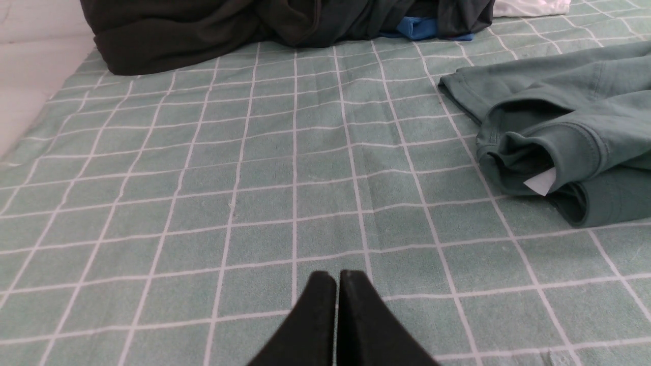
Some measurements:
distance from camera to pixel column 125, row 182 in cm? -> 39.3 centimeters
How far away does pixel column 350, row 247 sit from the point where this was shot in cm? -> 30.8 centimeters
Is pixel column 222, row 225 nearer than 57 centimeters to the camera or not? -> Yes
the depth at pixel column 527, row 149 in cm? -> 29.1 centimeters
Please report the distance between the lens and pixel column 589, row 41. Answer in cm. -> 50.7 centimeters
